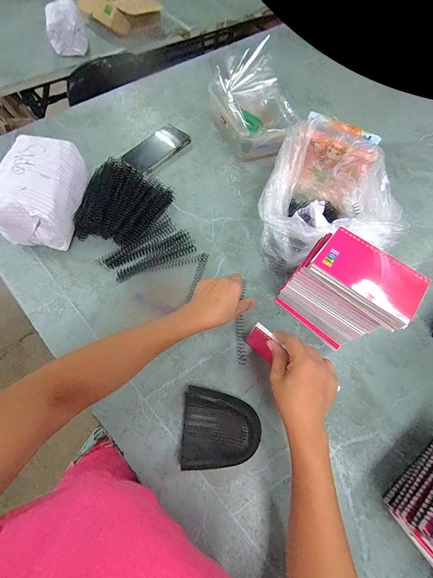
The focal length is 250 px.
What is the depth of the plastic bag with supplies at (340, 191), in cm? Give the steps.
Edge pixels: (297, 123), (297, 266)
True size ≈ 27.6 cm
Size in the image = 266 − 123 = 143 px
Depth = focal length × true size / size in the image = 250 × 27.6 / 143 = 48.3 cm
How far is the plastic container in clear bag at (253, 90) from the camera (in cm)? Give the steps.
Edge pixels: (234, 55), (268, 156)
True size ≈ 25.4 cm
Size in the image = √((268 − 234)² + (156 − 55)²) = 107 px
Depth = focal length × true size / size in the image = 250 × 25.4 / 107 = 59.3 cm
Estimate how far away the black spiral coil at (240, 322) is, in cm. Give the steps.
Edge pixels: (242, 281), (244, 364)
True size ≈ 14.3 cm
Size in the image = √((244 − 242)² + (364 − 281)²) = 83 px
Depth = focal length × true size / size in the image = 250 × 14.3 / 83 = 43.1 cm
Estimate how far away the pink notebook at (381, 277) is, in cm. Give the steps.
Edge pixels: (318, 251), (417, 310)
True size ≈ 14.7 cm
Size in the image = √((417 − 318)² + (310 − 251)²) = 115 px
Depth = focal length × true size / size in the image = 250 × 14.7 / 115 = 32.0 cm
